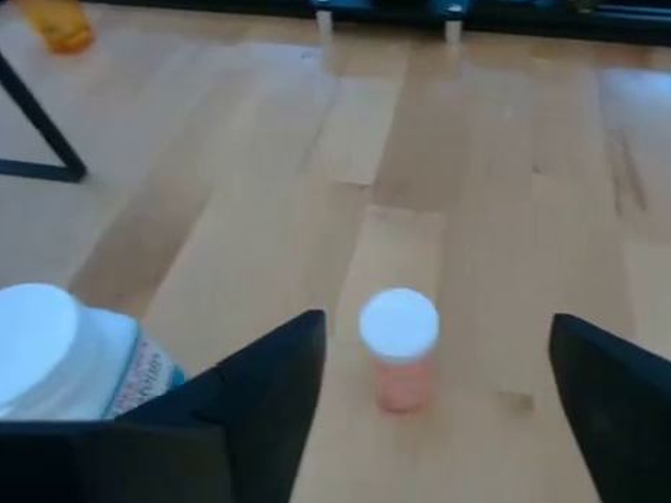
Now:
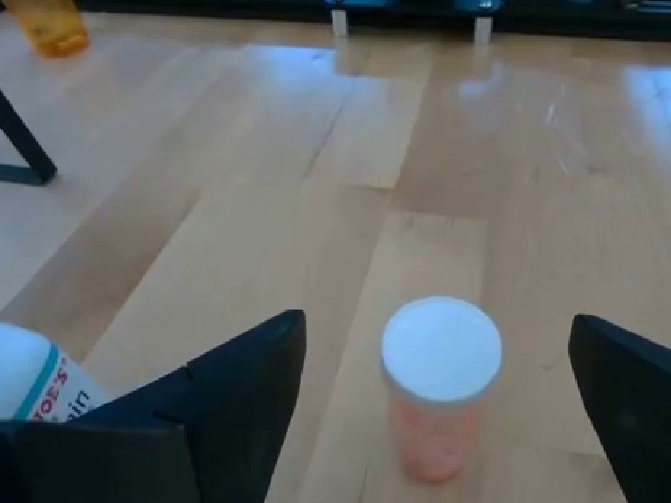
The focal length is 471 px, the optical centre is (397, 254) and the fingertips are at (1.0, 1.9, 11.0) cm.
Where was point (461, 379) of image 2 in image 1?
[413, 345]
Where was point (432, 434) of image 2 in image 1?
[397, 379]
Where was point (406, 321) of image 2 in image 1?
[378, 304]
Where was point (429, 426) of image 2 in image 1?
[395, 374]
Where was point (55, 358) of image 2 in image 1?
[140, 334]
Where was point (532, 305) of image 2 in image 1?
[477, 285]
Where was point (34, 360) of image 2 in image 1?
[130, 337]
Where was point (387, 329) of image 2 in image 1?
[363, 314]
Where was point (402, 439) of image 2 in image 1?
[376, 383]
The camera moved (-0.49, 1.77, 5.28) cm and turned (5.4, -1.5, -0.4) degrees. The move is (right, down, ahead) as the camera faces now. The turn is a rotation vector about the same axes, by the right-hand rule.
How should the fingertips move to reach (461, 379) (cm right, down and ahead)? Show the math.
Match in image 1: (413, 345)
Lens distortion: small
Corrected for the turn = (413, 345) rotated by (-5.4, 1.5, 0.4) degrees = (425, 392)
Parallax in x = 425 - 461 = -36 px
Pixels from centre = 425 - 397 = 28 px
Depth = (focal length × move right - pixels from centre × move ahead) / parallax = (471 × (-0.49) - 28 × 5.28) / (-36) = (-230.79 - 147.84) / (-36) = -378.63 / (-36) = 10.5 cm
Right of the camera = (x - centre x) × depth / focal length = (461 - 397) × 10.5 / 471 = 1.4 cm
Down from the camera = (y - centre y) × depth / focal length = (379 - 254) × 10.5 / 471 = 2.8 cm
Offset = (right, down, depth) - fingertips = (1.4, 2.8, 10.5) - (1.0, 1.9, 11.0) = (0.4, 0.9, -0.5) cm
Would the fingertips close on that exact spot? yes
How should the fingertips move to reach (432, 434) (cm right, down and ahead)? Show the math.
Match in image 1: (397, 379)
Lens distortion: small
Corrected for the turn = (397, 379) rotated by (-5.4, 1.5, 0.4) degrees = (408, 428)
Parallax in x = 408 - 432 = -24 px
Pixels from centre = 408 - 397 = 11 px
Depth = (focal length × move right - pixels from centre × move ahead) / parallax = (471 × (-0.49) - 11 × 5.28) / (-24) = (-230.79 - 58.08) / (-24) = -288.87 / (-24) = 12.0 cm
Right of the camera = (x - centre x) × depth / focal length = (432 - 397) × 12.0 / 471 = 0.9 cm
Down from the camera = (y - centre y) × depth / focal length = (434 - 254) × 12.0 / 471 = 4.6 cm
Offset = (right, down, depth) - fingertips = (0.9, 4.6, 12.0) - (1.0, 1.9, 11.0) = (-0.1, 2.7, 1.0) cm
Would the fingertips close on that exact spot? no
